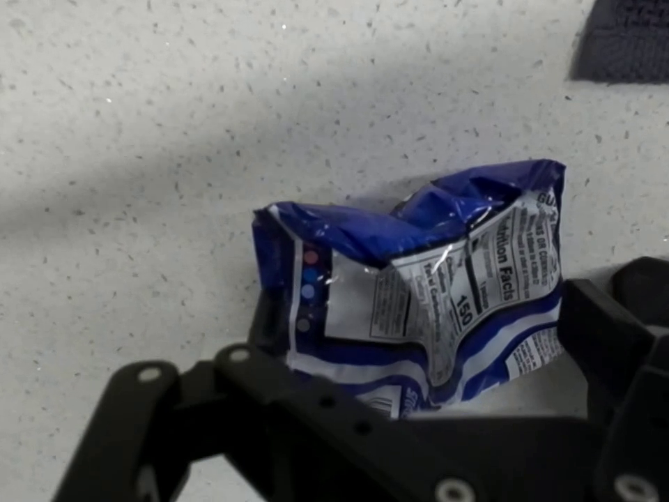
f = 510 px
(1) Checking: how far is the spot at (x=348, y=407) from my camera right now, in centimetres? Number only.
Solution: 9.1
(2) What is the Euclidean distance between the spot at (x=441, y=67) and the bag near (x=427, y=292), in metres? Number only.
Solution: 0.085
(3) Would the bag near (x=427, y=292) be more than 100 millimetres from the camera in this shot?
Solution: Yes
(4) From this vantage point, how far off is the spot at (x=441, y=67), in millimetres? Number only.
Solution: 191
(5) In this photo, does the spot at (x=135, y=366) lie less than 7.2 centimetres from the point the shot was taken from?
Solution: No
